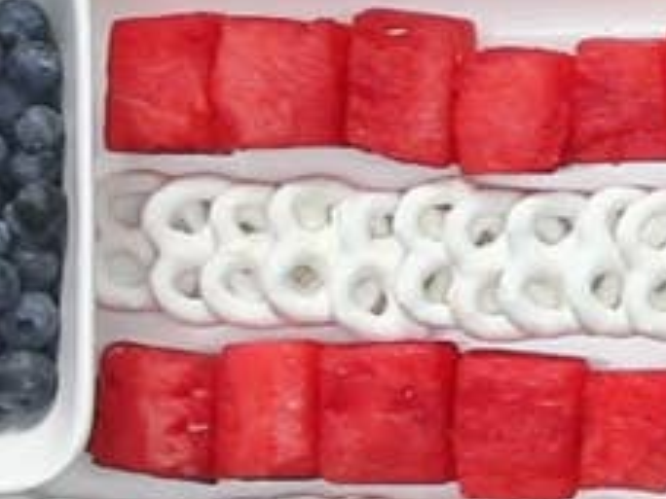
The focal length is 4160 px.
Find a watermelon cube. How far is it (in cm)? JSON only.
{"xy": [404, 83], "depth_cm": 95.1}
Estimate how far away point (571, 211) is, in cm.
95.6
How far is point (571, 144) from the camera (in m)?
0.957
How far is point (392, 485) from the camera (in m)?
0.963
